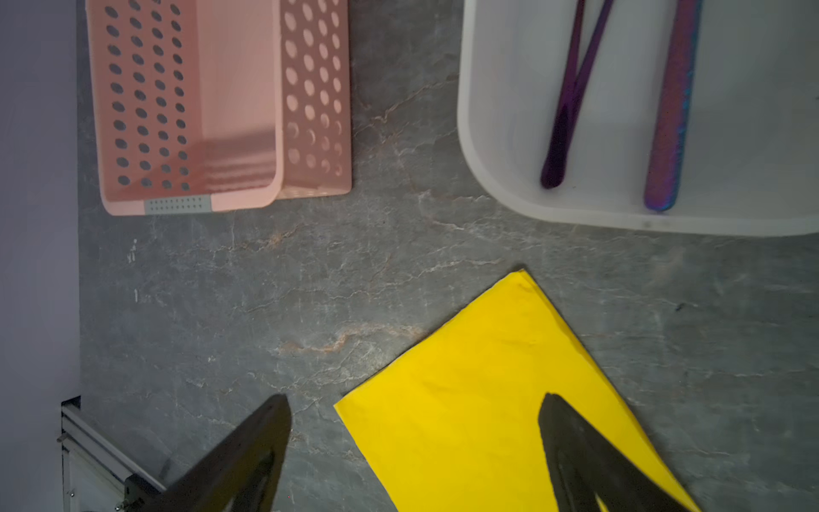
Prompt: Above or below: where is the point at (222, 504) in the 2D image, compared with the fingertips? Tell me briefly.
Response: In the 2D image, the point at (222, 504) is below the fingertips.

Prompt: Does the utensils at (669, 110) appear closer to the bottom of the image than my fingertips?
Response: No.

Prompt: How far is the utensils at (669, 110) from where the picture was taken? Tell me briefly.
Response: 5.9 inches or so.

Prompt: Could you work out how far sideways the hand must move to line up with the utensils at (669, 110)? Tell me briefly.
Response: Looks like 5.3 inches to the right.

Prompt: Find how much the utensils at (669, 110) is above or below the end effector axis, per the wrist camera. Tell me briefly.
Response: Estimate: 3.1 inches up.

